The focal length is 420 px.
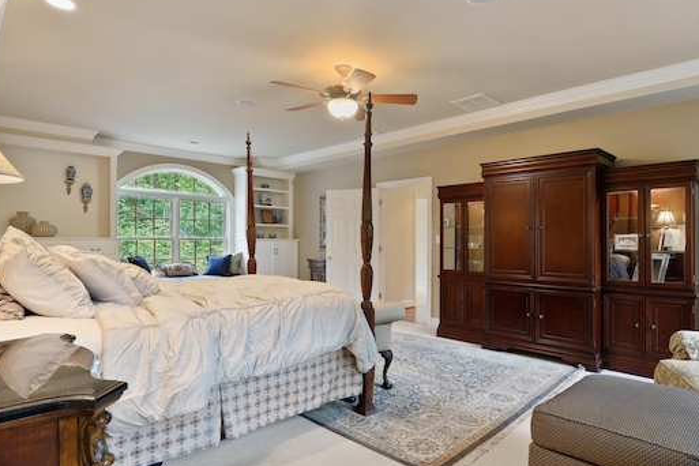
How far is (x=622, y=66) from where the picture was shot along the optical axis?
3.49 metres

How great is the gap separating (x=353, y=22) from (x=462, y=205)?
2783 mm

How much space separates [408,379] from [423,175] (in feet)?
10.8

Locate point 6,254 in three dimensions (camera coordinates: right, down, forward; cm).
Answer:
(-146, 9, 189)

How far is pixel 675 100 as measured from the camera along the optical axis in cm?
375

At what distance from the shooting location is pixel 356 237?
6794 mm

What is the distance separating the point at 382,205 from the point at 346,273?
1298 millimetres

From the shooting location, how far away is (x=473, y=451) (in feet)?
7.53

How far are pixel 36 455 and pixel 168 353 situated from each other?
1258mm

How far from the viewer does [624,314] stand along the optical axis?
3692 millimetres

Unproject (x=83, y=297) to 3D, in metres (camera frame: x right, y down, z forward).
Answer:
(-1.25, 0.31, 2.06)

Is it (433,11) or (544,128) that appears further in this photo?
(544,128)

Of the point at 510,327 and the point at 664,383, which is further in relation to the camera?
the point at 510,327

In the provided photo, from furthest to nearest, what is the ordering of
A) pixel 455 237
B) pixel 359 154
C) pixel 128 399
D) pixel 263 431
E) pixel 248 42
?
1. pixel 359 154
2. pixel 455 237
3. pixel 248 42
4. pixel 263 431
5. pixel 128 399

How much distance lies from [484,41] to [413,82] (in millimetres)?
934

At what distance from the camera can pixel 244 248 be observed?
7.48 m

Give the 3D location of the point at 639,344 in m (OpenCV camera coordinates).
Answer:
(2.63, 1.00, 3.58)

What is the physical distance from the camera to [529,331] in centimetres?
420

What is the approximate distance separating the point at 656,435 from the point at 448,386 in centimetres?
196

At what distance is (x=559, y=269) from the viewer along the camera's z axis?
13.1 ft

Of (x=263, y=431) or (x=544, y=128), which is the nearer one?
(x=263, y=431)

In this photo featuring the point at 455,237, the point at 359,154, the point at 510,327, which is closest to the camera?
the point at 510,327

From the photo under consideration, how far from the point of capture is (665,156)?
3.84m
